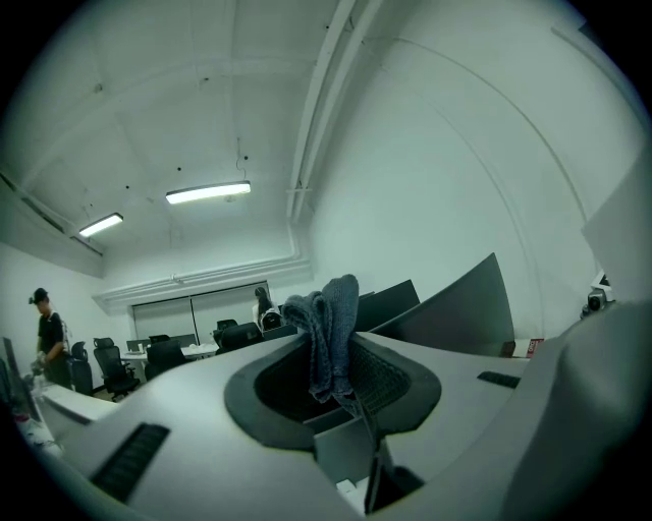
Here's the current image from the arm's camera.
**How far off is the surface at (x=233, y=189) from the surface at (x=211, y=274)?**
174 cm

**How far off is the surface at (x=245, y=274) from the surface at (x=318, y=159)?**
253 cm

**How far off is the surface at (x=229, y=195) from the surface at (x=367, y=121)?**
205 cm

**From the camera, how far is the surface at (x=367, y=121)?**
112 cm

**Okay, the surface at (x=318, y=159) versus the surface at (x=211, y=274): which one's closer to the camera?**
the surface at (x=318, y=159)

